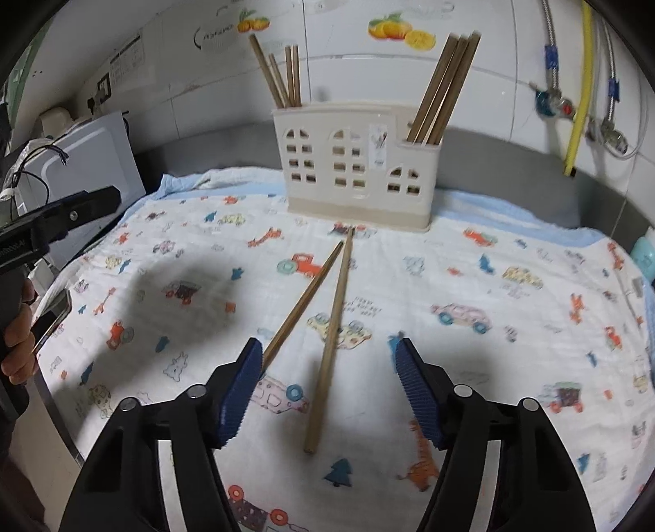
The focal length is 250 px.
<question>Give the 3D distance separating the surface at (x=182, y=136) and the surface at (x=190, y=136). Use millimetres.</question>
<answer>roughly 46 millimetres</answer>
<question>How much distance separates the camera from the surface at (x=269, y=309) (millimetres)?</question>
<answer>roughly 215 millimetres</answer>
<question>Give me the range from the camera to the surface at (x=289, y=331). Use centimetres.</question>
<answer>roughly 19.6 centimetres</answer>
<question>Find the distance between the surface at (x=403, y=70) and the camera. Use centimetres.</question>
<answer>roughly 26.6 centimetres</answer>
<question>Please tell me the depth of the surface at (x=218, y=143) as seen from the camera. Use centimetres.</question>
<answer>roughly 40.5 centimetres</answer>
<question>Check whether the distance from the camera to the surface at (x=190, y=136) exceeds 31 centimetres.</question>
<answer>yes</answer>
